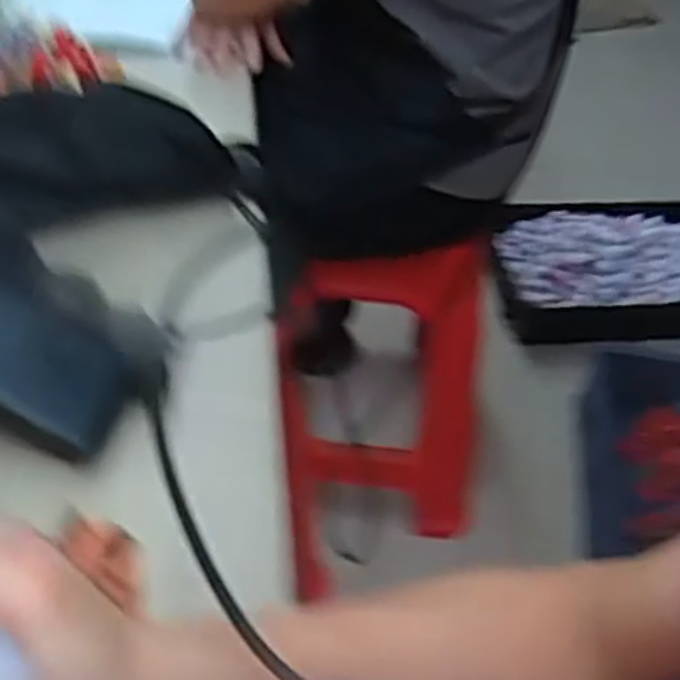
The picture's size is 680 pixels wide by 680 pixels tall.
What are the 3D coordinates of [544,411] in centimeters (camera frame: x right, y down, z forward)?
(31.0, 11.0, 150.4)

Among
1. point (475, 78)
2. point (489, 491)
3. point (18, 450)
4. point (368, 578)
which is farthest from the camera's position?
point (489, 491)

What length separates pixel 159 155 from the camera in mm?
694

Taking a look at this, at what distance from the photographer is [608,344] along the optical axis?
1.624m

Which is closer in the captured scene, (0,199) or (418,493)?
(0,199)

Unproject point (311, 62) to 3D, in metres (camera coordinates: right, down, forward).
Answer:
(-0.028, -0.271, 0.953)

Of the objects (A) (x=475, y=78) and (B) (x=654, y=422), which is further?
(B) (x=654, y=422)

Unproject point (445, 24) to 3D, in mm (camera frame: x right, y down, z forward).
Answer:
(97, -293, 914)

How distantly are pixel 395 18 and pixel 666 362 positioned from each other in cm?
84.6

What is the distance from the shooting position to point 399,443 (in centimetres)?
136.9

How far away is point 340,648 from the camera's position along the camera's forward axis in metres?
0.417

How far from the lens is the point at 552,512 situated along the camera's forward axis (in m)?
1.379

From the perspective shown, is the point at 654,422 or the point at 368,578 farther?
the point at 654,422

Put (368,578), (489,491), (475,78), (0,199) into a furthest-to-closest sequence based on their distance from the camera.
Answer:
(489,491)
(368,578)
(475,78)
(0,199)

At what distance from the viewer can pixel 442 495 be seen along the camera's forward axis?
1.351 m

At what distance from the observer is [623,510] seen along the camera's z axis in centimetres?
138.3

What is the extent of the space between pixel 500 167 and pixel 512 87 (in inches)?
4.08

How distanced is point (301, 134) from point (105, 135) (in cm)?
31.7

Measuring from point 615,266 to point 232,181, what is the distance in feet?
3.661

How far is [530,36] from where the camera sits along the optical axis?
0.929 m

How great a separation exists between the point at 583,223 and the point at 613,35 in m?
1.078

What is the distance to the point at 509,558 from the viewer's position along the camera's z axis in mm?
1324

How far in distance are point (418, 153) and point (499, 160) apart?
0.315 ft
